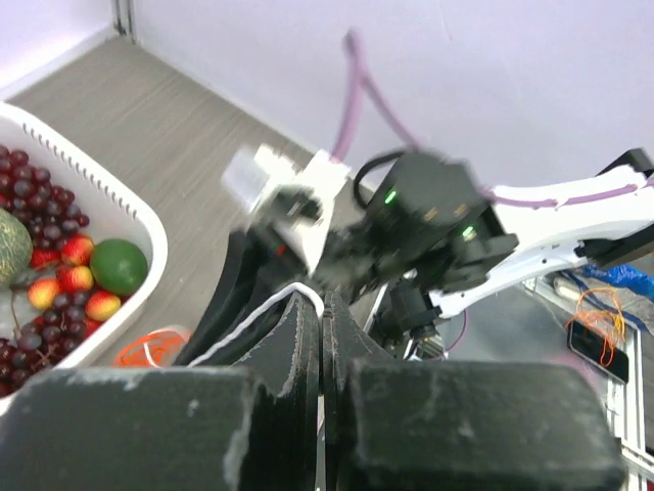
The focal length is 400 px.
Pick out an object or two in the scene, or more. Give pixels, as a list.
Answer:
- white cable [268, 301]

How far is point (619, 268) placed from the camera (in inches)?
30.98

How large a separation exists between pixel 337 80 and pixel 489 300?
1.694 ft

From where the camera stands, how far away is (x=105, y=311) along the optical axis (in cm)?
48.9

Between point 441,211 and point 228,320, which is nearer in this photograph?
point 441,211

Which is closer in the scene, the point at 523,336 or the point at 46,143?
the point at 46,143

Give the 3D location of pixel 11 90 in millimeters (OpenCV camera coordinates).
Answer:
(-536, -266, 673)

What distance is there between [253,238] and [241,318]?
0.053 m

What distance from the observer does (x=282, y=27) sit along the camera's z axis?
0.696m

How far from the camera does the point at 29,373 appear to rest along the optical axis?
436mm

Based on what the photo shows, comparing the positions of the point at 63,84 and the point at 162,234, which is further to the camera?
the point at 63,84

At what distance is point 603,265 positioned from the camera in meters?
0.457

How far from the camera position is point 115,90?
0.738 m

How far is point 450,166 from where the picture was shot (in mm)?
265

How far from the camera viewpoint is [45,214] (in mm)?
519

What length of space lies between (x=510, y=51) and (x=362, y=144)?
0.315 meters

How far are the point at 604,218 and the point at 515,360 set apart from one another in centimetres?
46.4

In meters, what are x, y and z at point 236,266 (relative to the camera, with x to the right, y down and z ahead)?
(-0.061, 0.012, 0.266)
